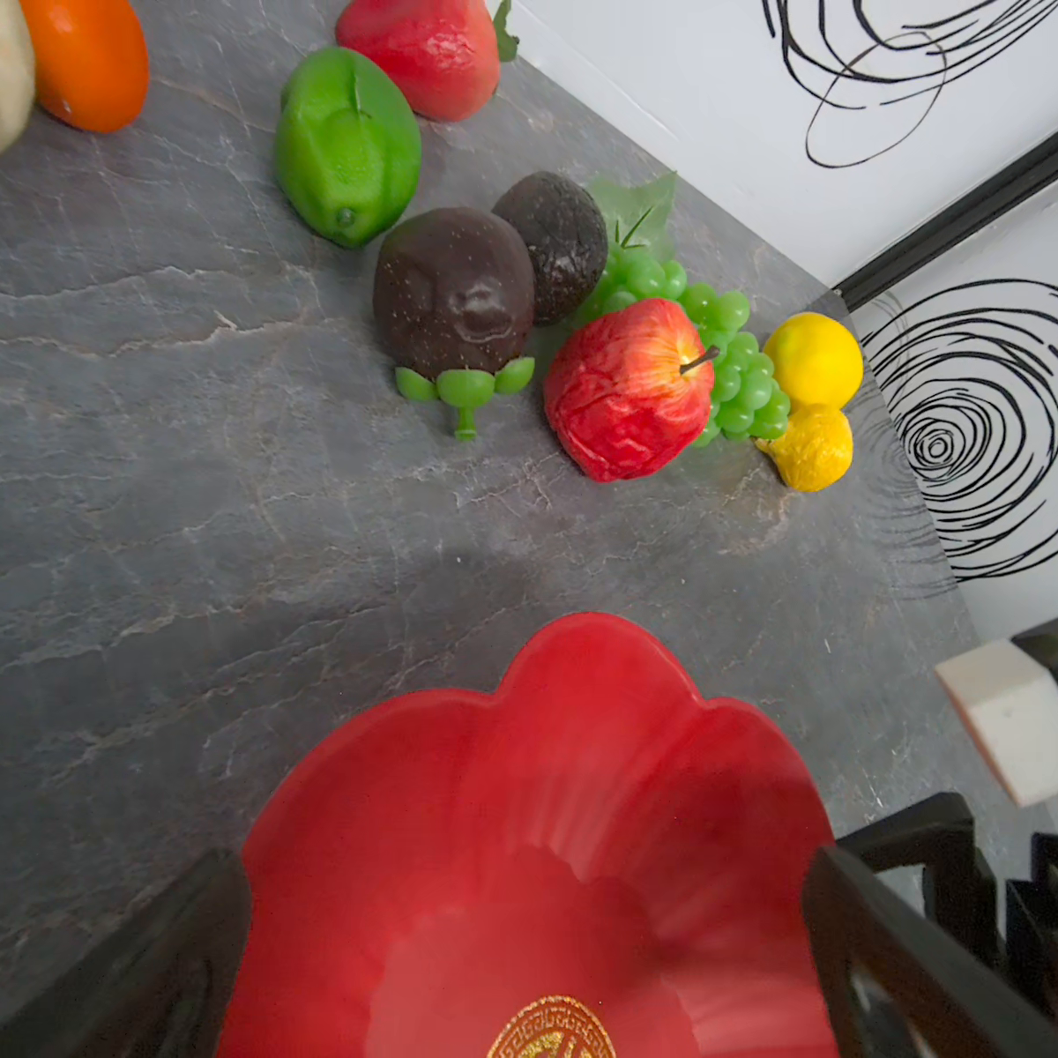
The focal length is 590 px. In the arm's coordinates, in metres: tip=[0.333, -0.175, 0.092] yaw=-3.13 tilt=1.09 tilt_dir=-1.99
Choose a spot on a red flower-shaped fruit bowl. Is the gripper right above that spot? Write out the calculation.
Red flower-shaped fruit bowl: at (525, 861)
Going straight down, the gripper lands at: (363, 877)
Offset right in the picture ≈ 0.069 m
Offset up in the picture ≈ 0.003 m
Picture right, in the arm's axes = (cos(yaw), sin(yaw)) = (cos(-3.13), sin(-3.13)) = (-1.000, -0.012)
Picture up, in the arm's axes = (-sin(yaw), cos(yaw)) = (0.012, -1.000)
Move = offset right * picture right + offset up * picture up = 0.069 * (-1.000, -0.012) + 0.003 * (0.012, -1.000) = (-0.069, -0.004) m
Goal = tip + move = (0.333, -0.175) + (-0.069, -0.004) = (0.264, -0.179) m
Distance to move = sqrt((-0.069)^2 + (-0.004)^2) = 0.069 m
Lined up (within 0.02 m)? 0.069 >= 0.02, so no
